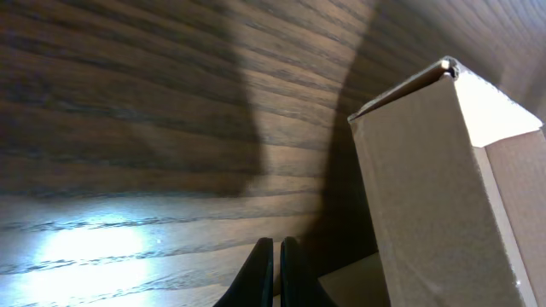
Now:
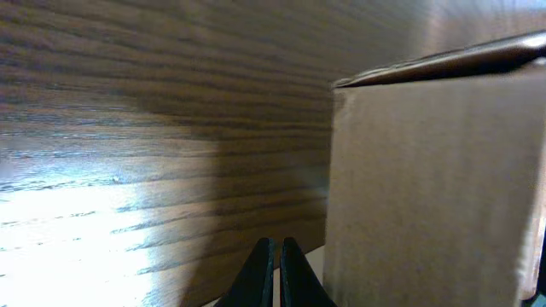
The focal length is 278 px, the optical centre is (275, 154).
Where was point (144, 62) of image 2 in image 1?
[322, 15]
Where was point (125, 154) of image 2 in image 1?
[278, 113]
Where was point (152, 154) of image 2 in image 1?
[298, 118]
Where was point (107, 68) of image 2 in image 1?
[293, 14]
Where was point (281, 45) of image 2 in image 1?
[425, 24]
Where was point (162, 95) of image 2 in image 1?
[325, 54]
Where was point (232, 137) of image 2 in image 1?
hidden
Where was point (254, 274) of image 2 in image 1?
on the gripper
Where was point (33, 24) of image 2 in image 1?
out of view
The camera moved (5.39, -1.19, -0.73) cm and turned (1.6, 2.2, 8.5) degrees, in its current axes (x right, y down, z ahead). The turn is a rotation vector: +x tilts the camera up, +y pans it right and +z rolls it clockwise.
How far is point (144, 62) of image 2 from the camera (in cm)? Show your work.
Same point in image 1: (322, 15)
Lens distortion: small
Corrected for the turn = (322, 15) rotated by (-1.6, -2.2, -8.5) degrees = (290, 21)
Disparity in x = 290 - 144 = 146 px
Pixels from centre = 290 - 275 = 15 px
Depth = (focal length * move right - pixels from centre * move ahead) / disparity = (278 * 5.39 - 15 * (-0.73)) / 146 = (1498.42 - (-10.95)) / 146 = 1509.37 / 146 = 10.3 cm
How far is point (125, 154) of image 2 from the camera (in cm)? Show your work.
Same point in image 1: (278, 113)
Lens distortion: small
Corrected for the turn = (278, 113) rotated by (-1.6, -2.2, -8.5) degrees = (262, 122)
Disparity in x = 262 - 125 = 137 px
Pixels from centre = 262 - 275 = -13 px
Depth = (focal length * move right - pixels from centre * move ahead) / disparity = (278 * 5.39 - (-13) * (-0.73)) / 137 = (1498.42 - 9.49) / 137 = 1488.93 / 137 = 10.9 cm
